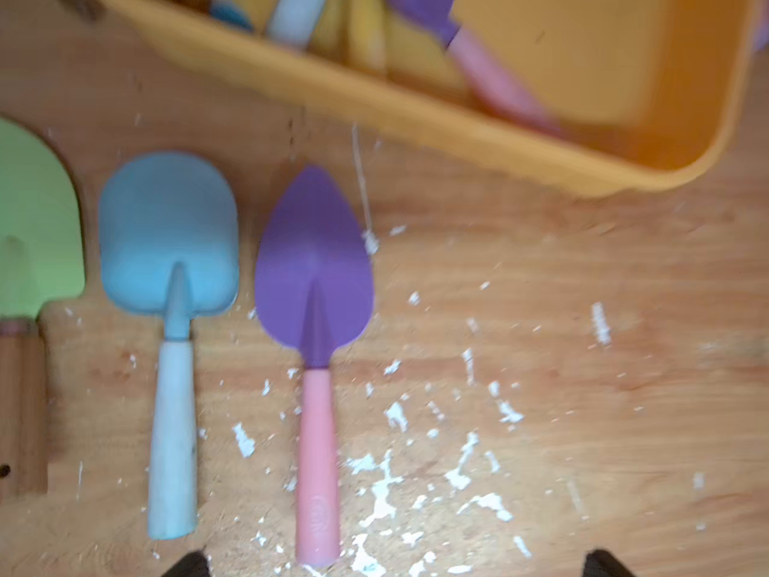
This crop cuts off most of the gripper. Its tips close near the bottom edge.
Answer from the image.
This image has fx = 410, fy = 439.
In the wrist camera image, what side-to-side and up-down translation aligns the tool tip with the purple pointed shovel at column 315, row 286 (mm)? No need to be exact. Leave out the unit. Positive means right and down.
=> (-46, -5)
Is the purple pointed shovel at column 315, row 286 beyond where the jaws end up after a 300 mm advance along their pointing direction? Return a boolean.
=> False
